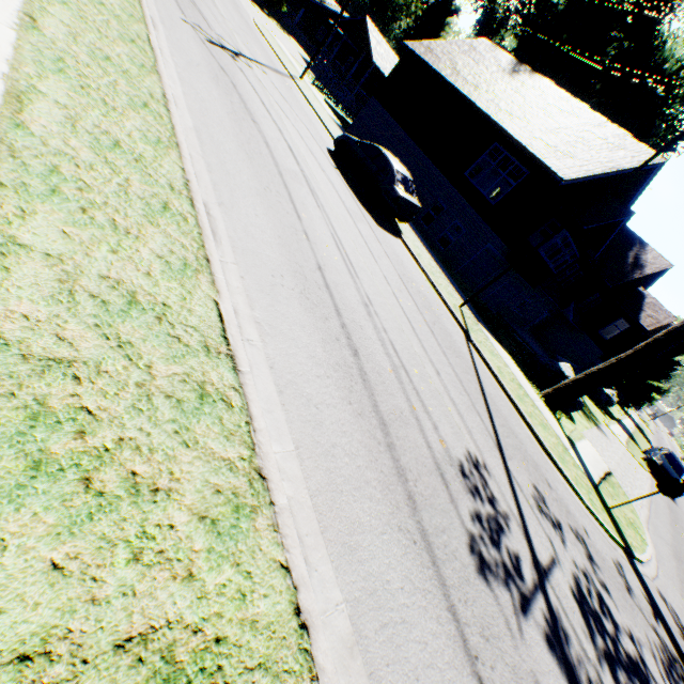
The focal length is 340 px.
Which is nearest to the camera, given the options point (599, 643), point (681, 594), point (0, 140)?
point (0, 140)

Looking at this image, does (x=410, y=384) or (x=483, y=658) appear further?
(x=410, y=384)

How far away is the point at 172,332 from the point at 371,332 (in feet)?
12.5

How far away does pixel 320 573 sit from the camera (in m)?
2.86

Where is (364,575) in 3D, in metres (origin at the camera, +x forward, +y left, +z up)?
(3.13, -0.21, -2.14)

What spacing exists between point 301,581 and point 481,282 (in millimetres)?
21830

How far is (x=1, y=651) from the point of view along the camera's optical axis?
4.96 feet

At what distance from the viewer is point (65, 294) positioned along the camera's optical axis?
2699mm

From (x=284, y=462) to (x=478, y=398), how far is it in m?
6.20

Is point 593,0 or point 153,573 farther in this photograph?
point 593,0

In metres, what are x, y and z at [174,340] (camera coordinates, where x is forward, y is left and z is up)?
(3.14, 1.53, 0.01)

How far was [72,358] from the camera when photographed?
2443 millimetres

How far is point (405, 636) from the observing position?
3.04 metres

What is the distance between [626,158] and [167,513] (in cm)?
2364

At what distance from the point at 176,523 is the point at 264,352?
2.09 meters

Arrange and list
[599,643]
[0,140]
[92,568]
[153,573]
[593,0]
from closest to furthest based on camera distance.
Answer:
[92,568]
[153,573]
[0,140]
[599,643]
[593,0]

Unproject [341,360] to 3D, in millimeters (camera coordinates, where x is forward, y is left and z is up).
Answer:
(5070, 8, -277)

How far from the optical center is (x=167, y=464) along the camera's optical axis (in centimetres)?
245

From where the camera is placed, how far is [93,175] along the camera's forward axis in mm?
3723

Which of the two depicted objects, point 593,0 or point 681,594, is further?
point 593,0

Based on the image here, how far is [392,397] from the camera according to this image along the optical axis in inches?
214

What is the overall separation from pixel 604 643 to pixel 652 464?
22.9 meters

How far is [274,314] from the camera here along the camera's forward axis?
4.63 meters
